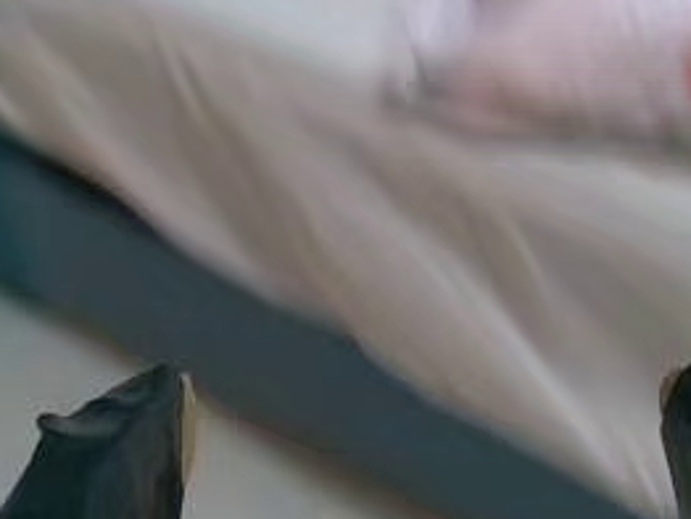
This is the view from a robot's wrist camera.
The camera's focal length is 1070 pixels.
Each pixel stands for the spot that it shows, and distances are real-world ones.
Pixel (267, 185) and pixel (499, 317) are 192 mm apart.
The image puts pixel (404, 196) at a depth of 732 mm.
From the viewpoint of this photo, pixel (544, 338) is 735 mm away.
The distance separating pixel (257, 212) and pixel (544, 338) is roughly 229 mm.
